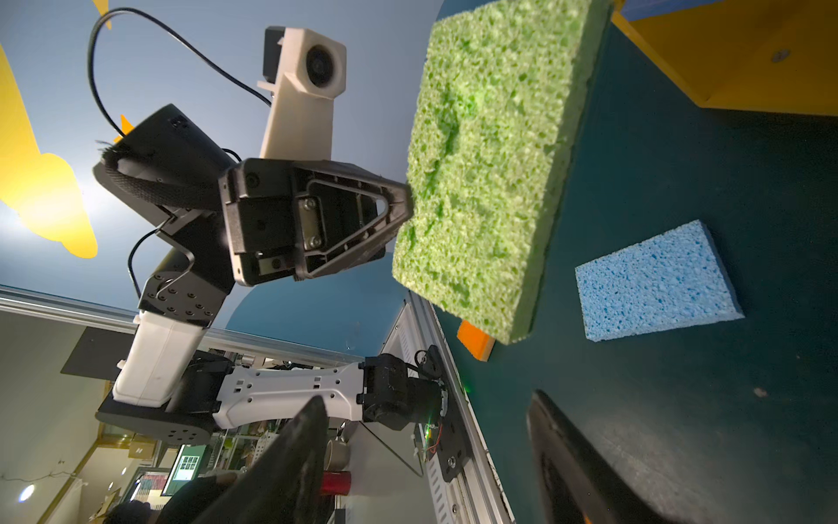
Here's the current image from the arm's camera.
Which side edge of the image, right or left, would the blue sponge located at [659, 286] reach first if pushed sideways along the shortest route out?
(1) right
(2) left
(1)

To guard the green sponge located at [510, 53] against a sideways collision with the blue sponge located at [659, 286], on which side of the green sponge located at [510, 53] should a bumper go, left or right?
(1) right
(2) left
(1)

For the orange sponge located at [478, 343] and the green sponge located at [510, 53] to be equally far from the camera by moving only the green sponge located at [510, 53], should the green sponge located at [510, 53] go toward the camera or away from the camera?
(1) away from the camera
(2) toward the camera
(1)

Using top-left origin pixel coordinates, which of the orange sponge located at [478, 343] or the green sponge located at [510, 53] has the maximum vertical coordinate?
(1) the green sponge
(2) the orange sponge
(2)

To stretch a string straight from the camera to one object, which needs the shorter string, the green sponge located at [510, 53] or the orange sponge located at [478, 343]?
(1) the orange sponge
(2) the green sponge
(2)

